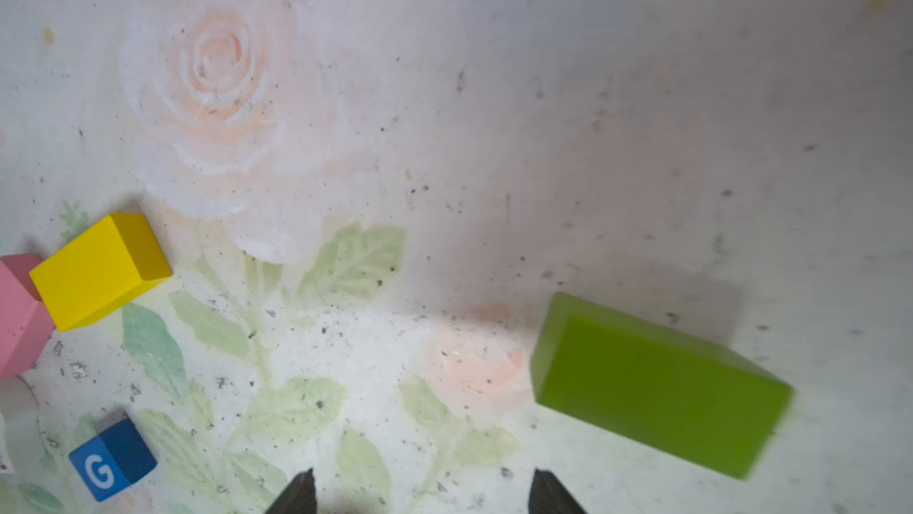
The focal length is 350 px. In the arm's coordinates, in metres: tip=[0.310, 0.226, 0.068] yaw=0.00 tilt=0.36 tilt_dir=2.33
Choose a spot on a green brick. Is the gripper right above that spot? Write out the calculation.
Green brick: at (660, 387)
Spot straight below the gripper: (452, 391)
Gap right in the picture ≈ 0.065 m
Gap up in the picture ≈ 0.022 m
Picture right, in the arm's axes = (cos(yaw), sin(yaw)) = (cos(0.00), sin(0.00)) = (1.000, 0.000)
Picture up, in the arm's axes = (-sin(yaw), cos(yaw)) = (0.000, 1.000)
Move = gap right × picture right + gap up × picture up = 0.065 × (1.000, 0.000) + 0.022 × (0.000, 1.000) = (0.065, 0.022) m
New position = tip + move = (0.310, 0.226) + (0.065, 0.022) = (0.375, 0.248) m
Distance to move = √(0.065² + 0.022²) = 0.069 m
Lined up (within 0.02 m)? 0.069 ≥ 0.02, so no
